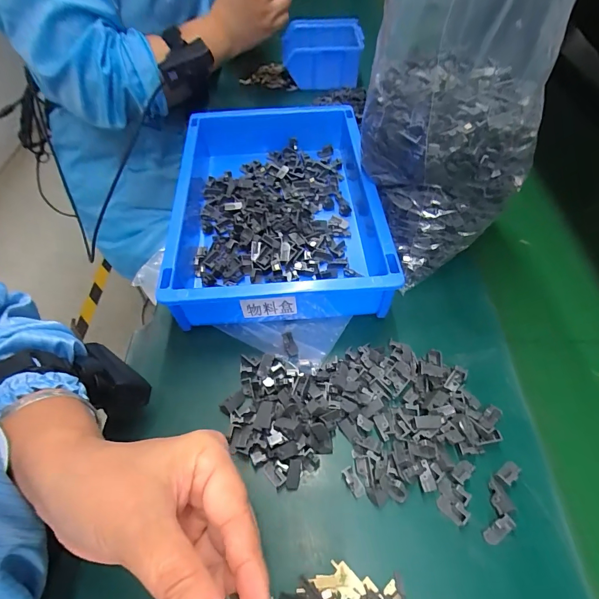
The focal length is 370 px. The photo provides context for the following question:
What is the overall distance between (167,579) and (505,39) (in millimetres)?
372

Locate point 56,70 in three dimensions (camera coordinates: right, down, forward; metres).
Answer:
(-0.323, -0.302, 0.505)

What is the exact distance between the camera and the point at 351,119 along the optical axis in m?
0.477

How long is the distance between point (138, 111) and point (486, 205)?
1.586 ft

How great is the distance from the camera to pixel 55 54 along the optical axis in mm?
492

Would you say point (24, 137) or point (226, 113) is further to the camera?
point (24, 137)

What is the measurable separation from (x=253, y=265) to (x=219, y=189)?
0.137m

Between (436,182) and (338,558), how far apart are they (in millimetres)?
319

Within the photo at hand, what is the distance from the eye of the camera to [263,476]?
0.282 meters

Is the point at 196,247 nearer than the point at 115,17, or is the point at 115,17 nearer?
the point at 196,247

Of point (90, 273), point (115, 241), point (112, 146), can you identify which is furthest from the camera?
point (90, 273)

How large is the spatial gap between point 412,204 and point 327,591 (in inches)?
13.07

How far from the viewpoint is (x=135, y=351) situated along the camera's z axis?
0.357 meters

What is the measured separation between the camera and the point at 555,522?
27.5 cm

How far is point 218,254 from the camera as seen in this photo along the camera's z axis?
1.317 ft

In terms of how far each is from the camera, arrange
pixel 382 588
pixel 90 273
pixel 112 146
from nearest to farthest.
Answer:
pixel 382 588, pixel 112 146, pixel 90 273

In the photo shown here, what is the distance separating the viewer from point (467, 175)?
339mm

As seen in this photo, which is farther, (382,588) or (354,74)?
(354,74)

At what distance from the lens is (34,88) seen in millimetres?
696

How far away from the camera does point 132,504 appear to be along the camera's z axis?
0.146 metres

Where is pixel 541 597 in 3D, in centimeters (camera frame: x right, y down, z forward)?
(15.8, 19.5, 23.3)

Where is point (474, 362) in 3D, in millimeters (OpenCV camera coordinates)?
(161, 59, 341)

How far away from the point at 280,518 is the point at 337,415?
0.291ft
